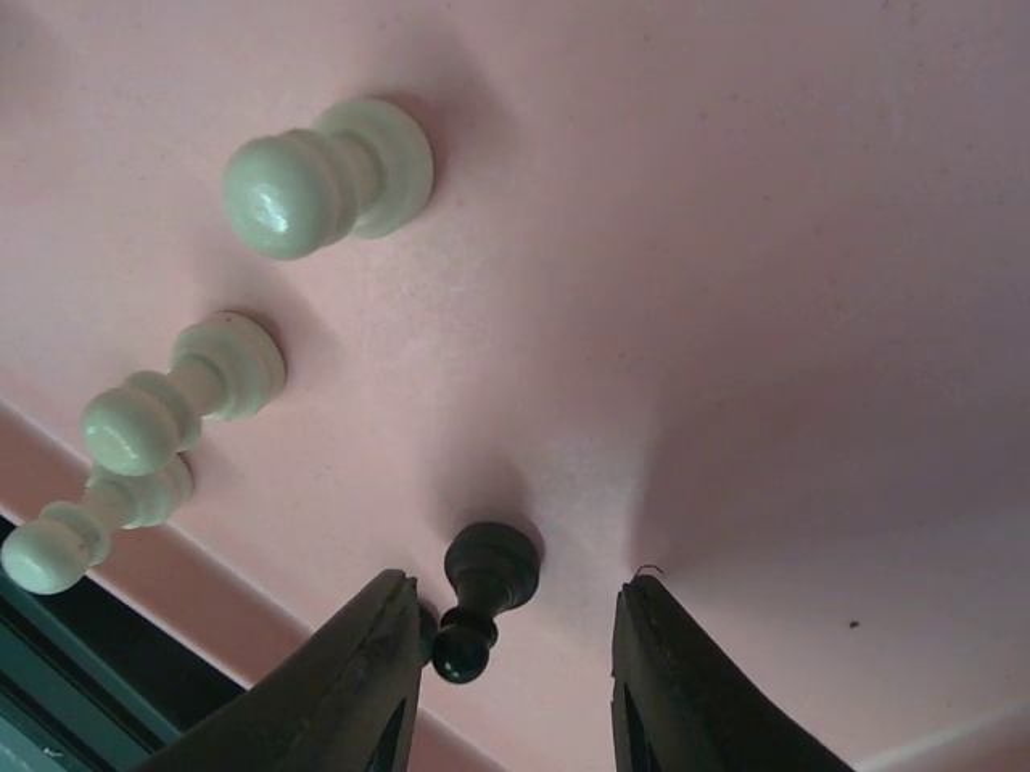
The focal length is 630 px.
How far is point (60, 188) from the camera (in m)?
0.093
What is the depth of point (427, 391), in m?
0.094
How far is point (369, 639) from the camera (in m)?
0.067
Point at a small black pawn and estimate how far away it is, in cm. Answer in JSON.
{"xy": [491, 563], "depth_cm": 9.8}
